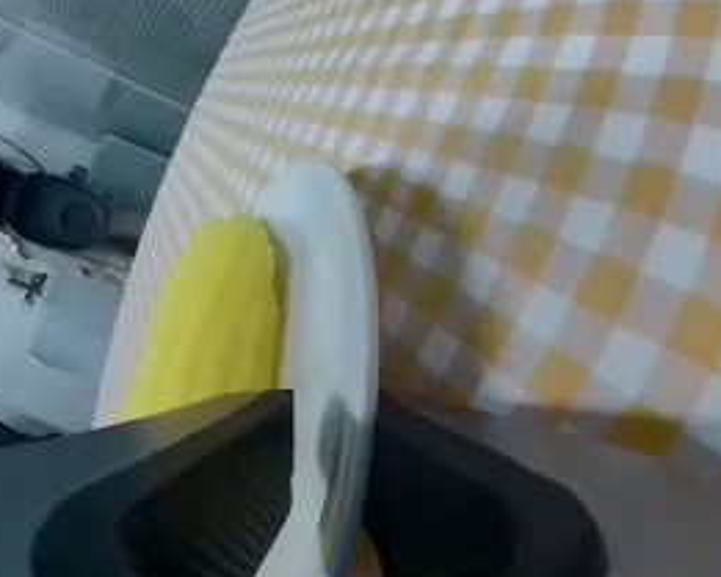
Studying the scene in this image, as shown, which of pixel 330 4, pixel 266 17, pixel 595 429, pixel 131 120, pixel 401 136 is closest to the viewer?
pixel 595 429

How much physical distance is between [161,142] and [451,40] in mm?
2094

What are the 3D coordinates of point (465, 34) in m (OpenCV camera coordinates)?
(0.038, -0.085, 0.124)

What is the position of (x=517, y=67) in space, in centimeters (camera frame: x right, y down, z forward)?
(4.7, -6.1, 10.6)

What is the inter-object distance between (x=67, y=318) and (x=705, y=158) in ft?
7.468

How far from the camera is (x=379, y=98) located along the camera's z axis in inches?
6.03

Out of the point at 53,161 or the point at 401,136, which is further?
the point at 53,161

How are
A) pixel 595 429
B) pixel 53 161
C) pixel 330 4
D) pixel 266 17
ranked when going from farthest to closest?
1. pixel 53 161
2. pixel 266 17
3. pixel 330 4
4. pixel 595 429

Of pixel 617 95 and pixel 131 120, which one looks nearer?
pixel 617 95

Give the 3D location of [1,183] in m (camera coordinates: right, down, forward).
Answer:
(-1.476, -0.361, 1.328)

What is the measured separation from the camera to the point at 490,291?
101mm

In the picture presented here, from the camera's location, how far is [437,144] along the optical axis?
0.410 ft

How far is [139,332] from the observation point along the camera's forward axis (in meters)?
0.326

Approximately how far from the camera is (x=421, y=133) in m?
0.131

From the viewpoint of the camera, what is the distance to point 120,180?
1.903m

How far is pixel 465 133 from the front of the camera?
0.384ft

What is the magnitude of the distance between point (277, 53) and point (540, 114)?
0.228 m

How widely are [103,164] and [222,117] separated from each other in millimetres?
1987

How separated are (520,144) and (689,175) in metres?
0.043

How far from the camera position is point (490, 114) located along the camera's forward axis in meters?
0.111

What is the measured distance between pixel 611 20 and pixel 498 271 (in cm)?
7.1

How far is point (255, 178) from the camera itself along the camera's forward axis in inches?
8.79

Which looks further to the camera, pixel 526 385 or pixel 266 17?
pixel 266 17
